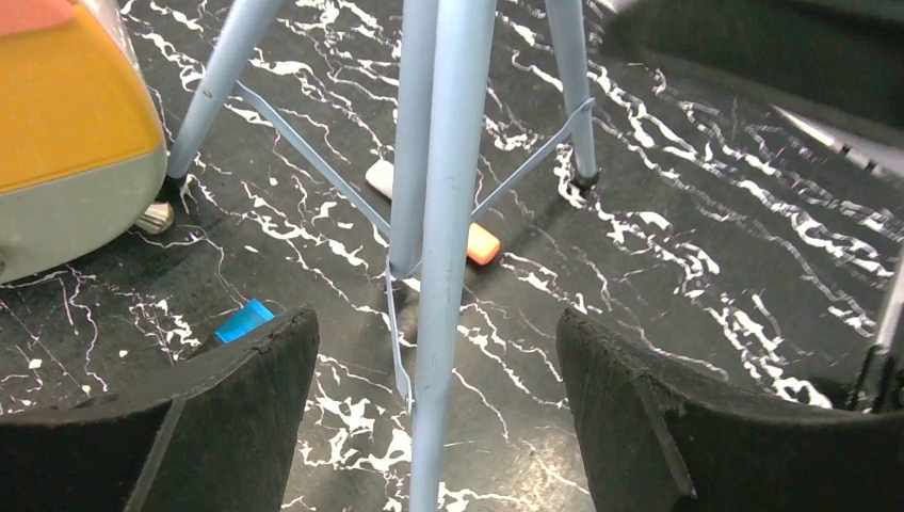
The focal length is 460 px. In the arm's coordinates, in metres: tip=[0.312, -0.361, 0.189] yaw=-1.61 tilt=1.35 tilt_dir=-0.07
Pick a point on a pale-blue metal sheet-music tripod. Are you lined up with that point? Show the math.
Pale-blue metal sheet-music tripod: pixel (453, 160)
Where the gripper would land if lowered vertically: (436, 315)
Offset right in the image ≈ -0.002 m
Offset up in the image ≈ 0.024 m
Image right, in the arm's axes = (cos(yaw), sin(yaw)) = (cos(-1.61), sin(-1.61)) = (-0.039, -0.999)
Image up, in the arm's axes = (-sin(yaw), cos(yaw)) = (0.999, -0.039)
Move = offset right × image right + offset up × image up = -0.002 × (-0.039, -0.999) + 0.024 × (0.999, -0.039) = (0.024, 0.001) m
Goal = tip + move = (0.312, -0.361) + (0.024, 0.001) = (0.336, -0.360) m
Length of the move = √(0.024² + 0.001²) = 0.024 m
Lined up (within 0.02 m)? 0.024 ≥ 0.02, so no
